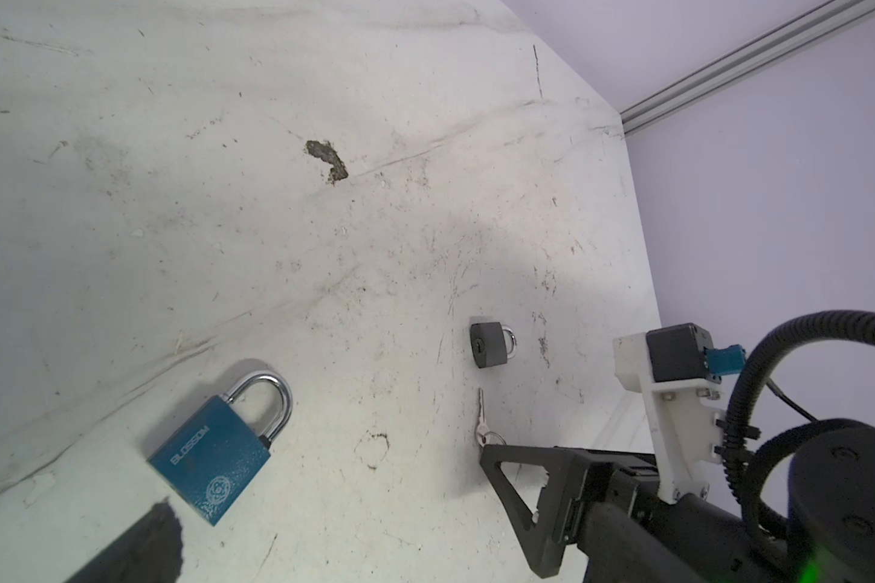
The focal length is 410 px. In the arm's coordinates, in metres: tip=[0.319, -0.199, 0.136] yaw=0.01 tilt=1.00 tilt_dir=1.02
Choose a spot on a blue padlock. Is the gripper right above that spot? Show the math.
Blue padlock: pixel (213, 453)
Spot straight below the gripper: (223, 496)
Error right in the image: about -0.007 m
Error up in the image: about 0.016 m
Image right, in the arm's axes = (cos(yaw), sin(yaw)) = (cos(0.01), sin(0.01)) = (1.000, 0.010)
Image up, in the arm's axes = (-sin(yaw), cos(yaw)) = (-0.010, 1.000)
Move = error right * image right + error up * image up = -0.007 * (1.000, 0.010) + 0.016 * (-0.010, 1.000) = (-0.007, 0.016) m
New position = tip + move = (0.319, -0.199) + (-0.007, 0.016) = (0.312, -0.183) m
Length of the move = sqrt((-0.007)^2 + 0.016^2) = 0.017 m
Lined up (within 0.02 m)? 0.017 < 0.02, so yes
